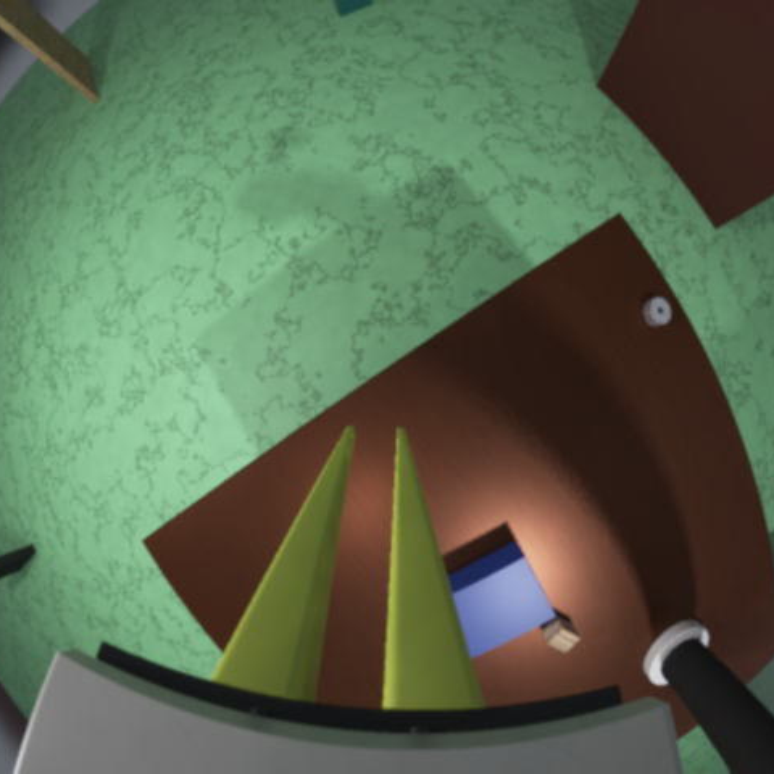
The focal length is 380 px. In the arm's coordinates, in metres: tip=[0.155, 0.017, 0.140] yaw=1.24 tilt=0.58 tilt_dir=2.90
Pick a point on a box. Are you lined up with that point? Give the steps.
Box: pixel (499, 599)
Where the gripper would land: (401, 411)
Gap right in the picture ≈ 0.093 m
Gap up in the picture ≈ -0.159 m
Picture right, in the arm's axes = (cos(yaw), sin(yaw)) = (cos(1.24), sin(1.24)) = (0.325, 0.946)
Picture up, in the arm's axes = (-sin(yaw), cos(yaw)) = (-0.946, 0.325)
Move = gap right × picture right + gap up × picture up = 0.093 × (0.325, 0.946) + (-0.159) × (-0.946, 0.325) = (0.181, 0.036) m
Goal = tip + move = (0.155, 0.017) + (0.181, 0.036) = (0.336, 0.053) m
Distance to move = √(0.181² + 0.036²) = 0.185 m
Lined up (within 0.02 m)? 0.185 ≥ 0.02, so no
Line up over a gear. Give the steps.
Gear: pixel (657, 312)
Where the gripper would land: (401, 411)
Gap right in the picture ≈ 0.243 m
Gap up in the picture ≈ 0.100 m
Picture right, in the arm's axes = (cos(yaw), sin(yaw)) = (cos(1.24), sin(1.24)) = (0.325, 0.946)
Picture up, in the arm's axes = (-sin(yaw), cos(yaw)) = (-0.946, 0.325)
Move = gap right × picture right + gap up × picture up = 0.243 × (0.325, 0.946) + 0.100 × (-0.946, 0.325) = (-0.016, 0.262) m
Goal = tip + move = (0.155, 0.017) + (-0.016, 0.262) = (0.139, 0.279) m
Distance to move = √((-0.016)² + 0.262²) = 0.262 m
Lined up before moving (within 0.02 m)? 0.262 ≥ 0.02, so no
